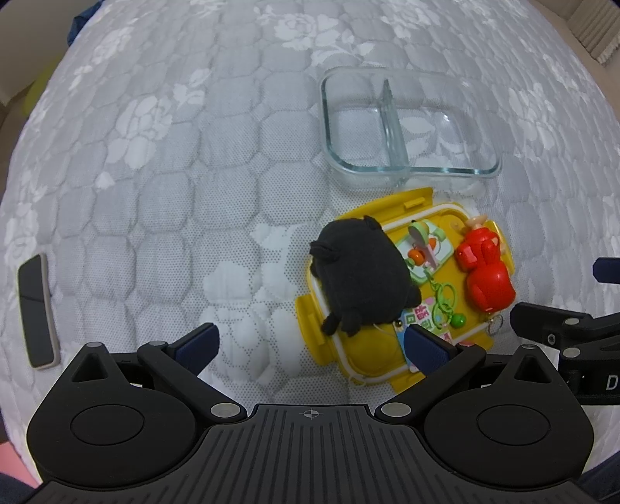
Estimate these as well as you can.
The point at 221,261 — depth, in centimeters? 27.2 cm
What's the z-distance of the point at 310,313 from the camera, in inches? 10.0 in
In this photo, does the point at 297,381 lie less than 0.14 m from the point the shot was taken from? no
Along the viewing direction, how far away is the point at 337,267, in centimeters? 21.4 cm
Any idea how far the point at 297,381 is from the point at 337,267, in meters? 0.116 m
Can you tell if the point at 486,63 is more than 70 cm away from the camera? no
